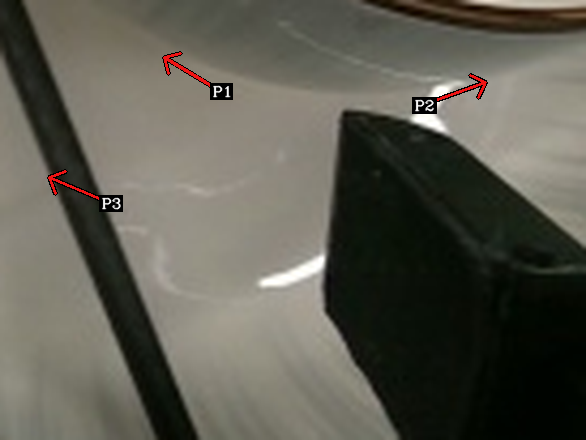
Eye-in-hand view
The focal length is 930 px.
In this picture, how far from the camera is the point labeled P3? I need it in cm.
13.9 cm.
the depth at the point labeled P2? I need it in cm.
17.3 cm.
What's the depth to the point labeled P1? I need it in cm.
15.3 cm.
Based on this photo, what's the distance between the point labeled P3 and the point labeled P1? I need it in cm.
3.0 cm.
